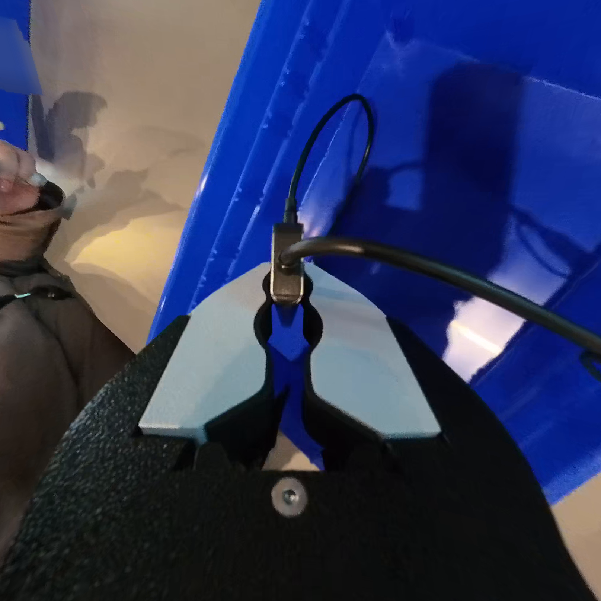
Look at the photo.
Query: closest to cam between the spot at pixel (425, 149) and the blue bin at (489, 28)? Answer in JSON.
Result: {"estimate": "blue bin at (489, 28)"}
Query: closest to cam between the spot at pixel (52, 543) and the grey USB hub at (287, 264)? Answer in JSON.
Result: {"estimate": "spot at pixel (52, 543)"}
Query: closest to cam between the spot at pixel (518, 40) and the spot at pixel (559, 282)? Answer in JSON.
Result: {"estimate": "spot at pixel (518, 40)"}
